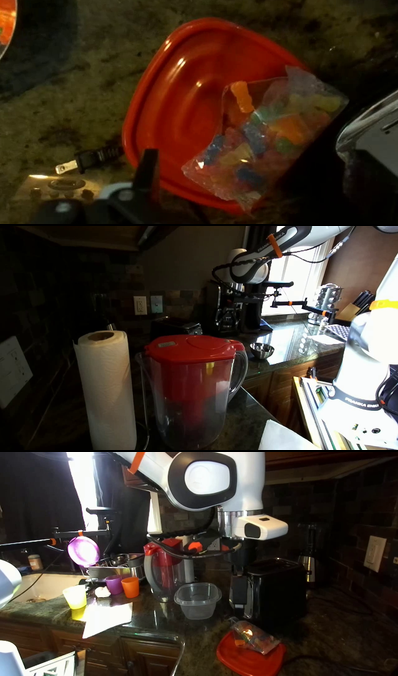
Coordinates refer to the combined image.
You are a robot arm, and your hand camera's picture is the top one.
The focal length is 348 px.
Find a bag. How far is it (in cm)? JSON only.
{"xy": [263, 135], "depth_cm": 28.4}
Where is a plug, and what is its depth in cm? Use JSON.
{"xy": [90, 159], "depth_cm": 29.5}
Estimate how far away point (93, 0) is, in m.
0.272
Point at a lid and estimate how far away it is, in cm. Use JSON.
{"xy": [183, 83], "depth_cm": 29.0}
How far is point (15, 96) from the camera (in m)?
0.293
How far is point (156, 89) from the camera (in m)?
0.289
